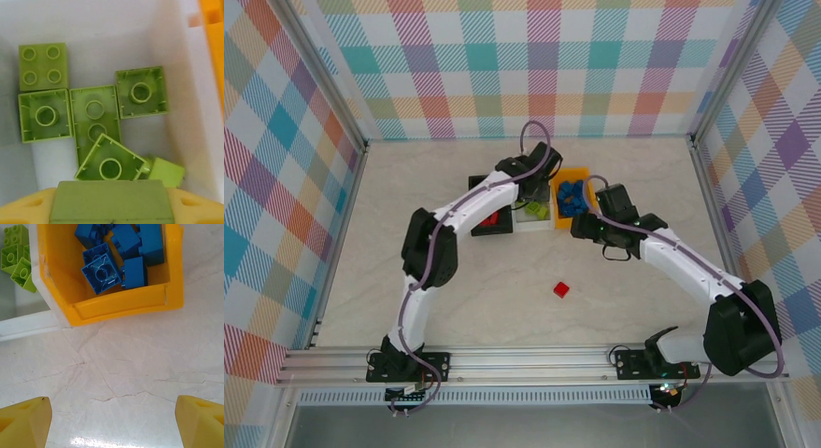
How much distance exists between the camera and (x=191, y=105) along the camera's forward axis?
0.477ft

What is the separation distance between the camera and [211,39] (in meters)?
0.133

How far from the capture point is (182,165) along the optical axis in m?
0.184

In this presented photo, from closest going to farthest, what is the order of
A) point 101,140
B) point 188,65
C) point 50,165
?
point 188,65
point 101,140
point 50,165

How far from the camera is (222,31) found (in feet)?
0.439

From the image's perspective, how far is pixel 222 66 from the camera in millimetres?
133

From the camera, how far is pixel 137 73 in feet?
0.615

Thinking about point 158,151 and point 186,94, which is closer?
point 186,94

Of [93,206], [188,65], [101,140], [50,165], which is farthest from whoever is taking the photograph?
[50,165]

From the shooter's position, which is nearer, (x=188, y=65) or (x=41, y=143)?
(x=188, y=65)

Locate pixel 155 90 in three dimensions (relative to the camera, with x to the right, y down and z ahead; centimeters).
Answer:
(2.9, -1.5, 19.0)

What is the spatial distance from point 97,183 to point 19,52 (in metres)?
0.139

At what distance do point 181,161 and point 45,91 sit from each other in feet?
0.323

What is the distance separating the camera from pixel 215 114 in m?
0.132

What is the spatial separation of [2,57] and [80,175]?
8.6 cm

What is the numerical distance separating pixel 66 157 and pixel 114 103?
52 mm

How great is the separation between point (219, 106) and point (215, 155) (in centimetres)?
2.3

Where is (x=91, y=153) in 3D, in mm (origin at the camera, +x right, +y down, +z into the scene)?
(-12, 24, 168)

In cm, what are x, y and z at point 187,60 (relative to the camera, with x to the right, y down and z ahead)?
(3.7, -2.5, 13.7)

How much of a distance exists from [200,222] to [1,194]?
9.8 centimetres

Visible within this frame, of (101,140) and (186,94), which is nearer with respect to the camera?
(186,94)

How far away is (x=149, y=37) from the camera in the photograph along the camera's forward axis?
0.668ft

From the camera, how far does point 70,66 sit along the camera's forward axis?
0.206 m
